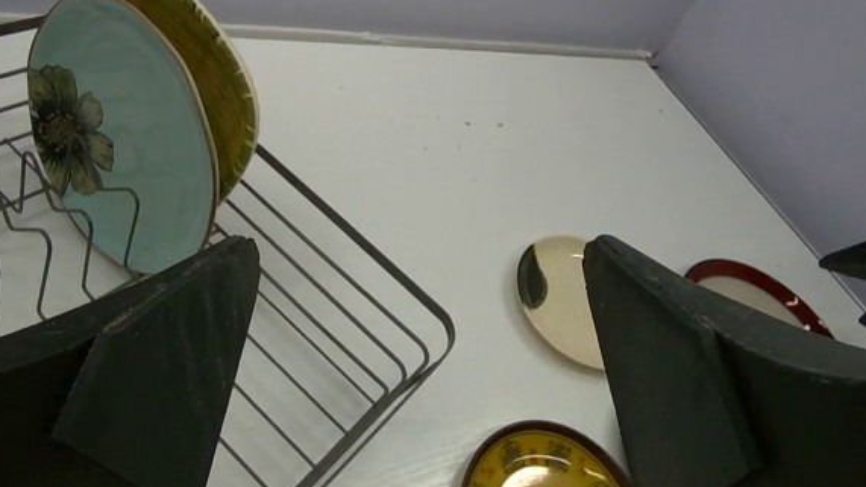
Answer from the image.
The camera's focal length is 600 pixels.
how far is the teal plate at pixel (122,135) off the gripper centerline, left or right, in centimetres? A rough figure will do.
It's 21 cm to the left.

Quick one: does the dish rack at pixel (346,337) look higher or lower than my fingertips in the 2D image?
In the 2D image, the dish rack at pixel (346,337) appears lower than the fingertips.

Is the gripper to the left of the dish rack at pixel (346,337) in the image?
nope

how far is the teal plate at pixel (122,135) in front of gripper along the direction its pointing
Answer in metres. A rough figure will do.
0.20 m ahead.

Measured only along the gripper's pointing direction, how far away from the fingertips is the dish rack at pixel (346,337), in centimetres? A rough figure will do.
Roughly 12 cm.

